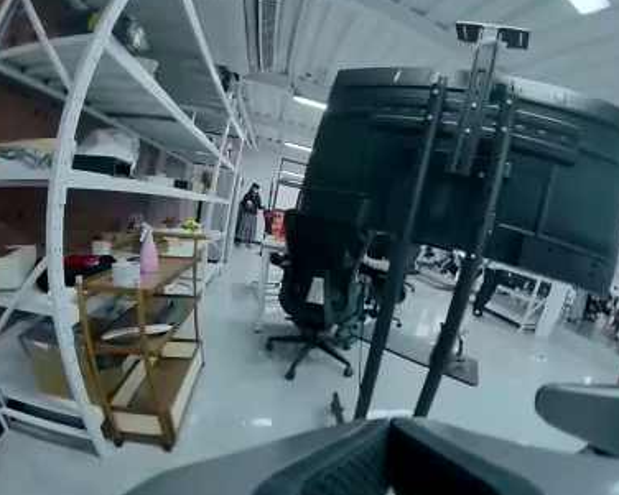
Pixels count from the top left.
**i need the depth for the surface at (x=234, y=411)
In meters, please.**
It's roughly 1.09 meters from the lens.

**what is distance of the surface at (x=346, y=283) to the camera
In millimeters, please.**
Estimated at 1451 millimeters.

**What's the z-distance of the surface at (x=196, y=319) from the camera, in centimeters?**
The camera is 143 centimeters from the surface at (x=196, y=319).

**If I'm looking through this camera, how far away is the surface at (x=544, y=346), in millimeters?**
Looks like 2285 millimeters.

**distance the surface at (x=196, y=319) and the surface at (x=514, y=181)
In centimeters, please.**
Roughly 164 centimeters.

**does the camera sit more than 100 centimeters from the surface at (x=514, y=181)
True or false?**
False.

